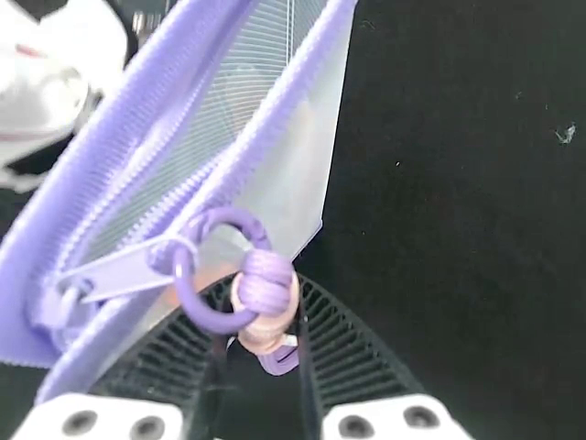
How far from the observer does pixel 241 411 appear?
28.4cm

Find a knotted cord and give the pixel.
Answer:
[263, 279]

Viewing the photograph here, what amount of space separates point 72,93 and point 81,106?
0.037 ft

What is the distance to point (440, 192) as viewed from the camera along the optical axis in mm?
336

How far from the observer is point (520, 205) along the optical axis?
347 millimetres

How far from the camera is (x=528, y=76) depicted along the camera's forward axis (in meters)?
0.371

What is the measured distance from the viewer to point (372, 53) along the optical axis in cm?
34.8

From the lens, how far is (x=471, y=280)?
0.327 meters

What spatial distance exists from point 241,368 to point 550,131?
0.327 m

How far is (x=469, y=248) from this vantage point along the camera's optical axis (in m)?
0.331

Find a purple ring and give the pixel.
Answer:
(187, 298)

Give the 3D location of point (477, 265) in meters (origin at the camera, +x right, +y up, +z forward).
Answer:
(0.140, -0.036, 0.330)

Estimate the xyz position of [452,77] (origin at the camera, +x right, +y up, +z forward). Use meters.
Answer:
(0.130, 0.123, 0.358)

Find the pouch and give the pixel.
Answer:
(229, 119)

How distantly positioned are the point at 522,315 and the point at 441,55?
0.227 m

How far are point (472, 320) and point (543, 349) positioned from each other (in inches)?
2.48

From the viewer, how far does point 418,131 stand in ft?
1.124
